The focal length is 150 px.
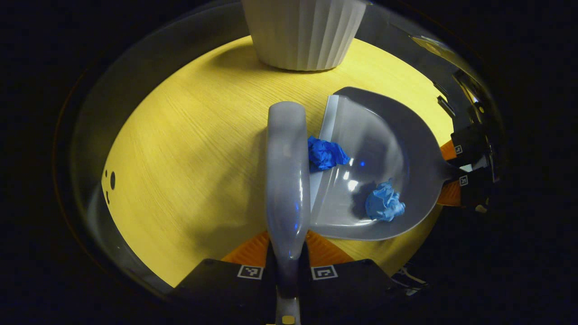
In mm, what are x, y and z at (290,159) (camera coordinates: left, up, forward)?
(-2, 6, 114)

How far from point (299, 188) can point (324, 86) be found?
0.208 metres

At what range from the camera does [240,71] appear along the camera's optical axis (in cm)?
22.7

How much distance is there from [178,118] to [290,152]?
24.2 centimetres

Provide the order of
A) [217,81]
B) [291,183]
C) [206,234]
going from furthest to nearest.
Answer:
[217,81] > [206,234] > [291,183]

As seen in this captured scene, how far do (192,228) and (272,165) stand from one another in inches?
6.47

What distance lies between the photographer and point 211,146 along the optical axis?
0.602 feet

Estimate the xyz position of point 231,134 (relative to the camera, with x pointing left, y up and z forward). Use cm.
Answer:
(8.0, 5.0, 18.8)

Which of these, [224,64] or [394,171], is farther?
[224,64]

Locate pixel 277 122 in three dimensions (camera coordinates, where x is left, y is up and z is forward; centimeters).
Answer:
(1.0, 4.4, 12.4)

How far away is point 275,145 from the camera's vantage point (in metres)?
0.118

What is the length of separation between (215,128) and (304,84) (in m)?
0.167

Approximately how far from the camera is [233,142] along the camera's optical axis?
0.185 m

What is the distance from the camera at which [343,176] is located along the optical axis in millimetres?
167

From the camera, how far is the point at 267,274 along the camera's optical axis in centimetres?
6.4

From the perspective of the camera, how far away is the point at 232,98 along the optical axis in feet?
0.676

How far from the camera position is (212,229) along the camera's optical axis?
15.5cm

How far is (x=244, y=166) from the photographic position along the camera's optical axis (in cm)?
17.7

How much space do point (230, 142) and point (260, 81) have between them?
14.3 cm

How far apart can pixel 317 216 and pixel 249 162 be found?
0.369 ft

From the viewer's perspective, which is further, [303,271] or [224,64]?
[224,64]

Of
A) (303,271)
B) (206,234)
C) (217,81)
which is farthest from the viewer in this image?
(217,81)
